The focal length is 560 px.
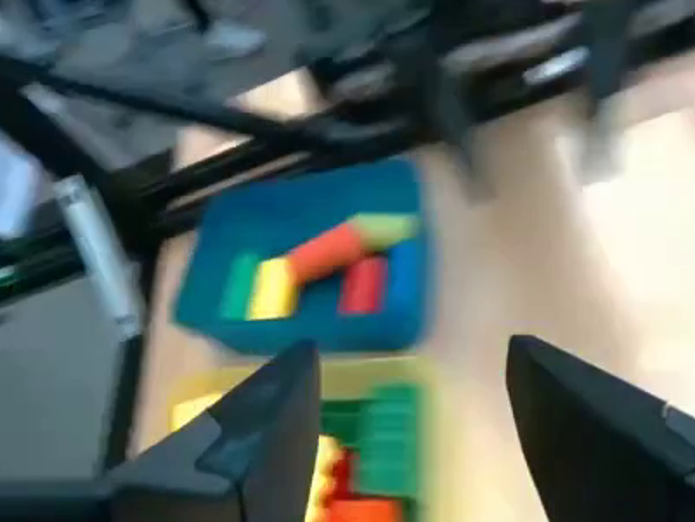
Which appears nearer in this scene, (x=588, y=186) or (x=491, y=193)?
(x=588, y=186)

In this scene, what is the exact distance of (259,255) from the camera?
1.492ft

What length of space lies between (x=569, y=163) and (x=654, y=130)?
6.2cm

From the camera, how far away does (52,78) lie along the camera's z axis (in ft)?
1.45

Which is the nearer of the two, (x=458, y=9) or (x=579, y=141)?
(x=458, y=9)

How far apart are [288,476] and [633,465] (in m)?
0.04

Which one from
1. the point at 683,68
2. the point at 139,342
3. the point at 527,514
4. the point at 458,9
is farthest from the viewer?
the point at 139,342

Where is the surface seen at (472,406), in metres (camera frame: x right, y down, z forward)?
(0.078, 0.091, 0.348)

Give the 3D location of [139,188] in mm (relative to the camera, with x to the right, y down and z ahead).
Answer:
(-189, -66, 518)

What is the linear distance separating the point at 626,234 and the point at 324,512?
258 millimetres

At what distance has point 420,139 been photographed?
488 mm

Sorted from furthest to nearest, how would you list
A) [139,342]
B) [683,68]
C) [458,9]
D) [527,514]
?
[139,342], [683,68], [527,514], [458,9]

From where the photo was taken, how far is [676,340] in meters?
0.32

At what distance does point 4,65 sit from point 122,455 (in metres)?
0.31

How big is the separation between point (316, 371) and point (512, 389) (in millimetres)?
37

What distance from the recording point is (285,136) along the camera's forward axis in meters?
0.48

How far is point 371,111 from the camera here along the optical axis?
0.47 meters

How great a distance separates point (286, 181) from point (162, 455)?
384 millimetres

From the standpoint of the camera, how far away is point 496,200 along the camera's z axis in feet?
1.40

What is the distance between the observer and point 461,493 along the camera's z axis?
0.32 meters

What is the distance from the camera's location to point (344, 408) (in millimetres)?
353

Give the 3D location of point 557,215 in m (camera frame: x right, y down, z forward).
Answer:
(0.149, -0.032, 0.397)
